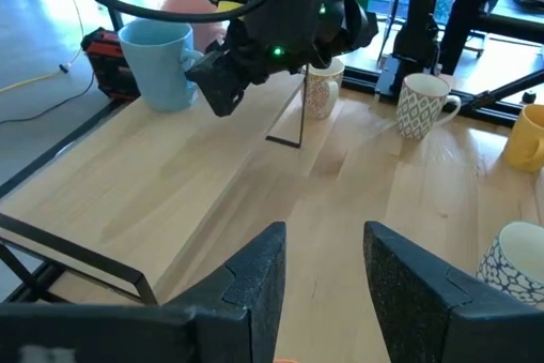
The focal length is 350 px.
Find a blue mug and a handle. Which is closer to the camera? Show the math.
Blue mug: pixel (156, 48), depth ≈ 39.8 cm
Handle: pixel (453, 100), depth ≈ 64.7 cm
Depths: 39.8 < 64.7
Closer: blue mug
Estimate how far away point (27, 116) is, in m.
2.094
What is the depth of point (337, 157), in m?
0.642
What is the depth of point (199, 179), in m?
0.382
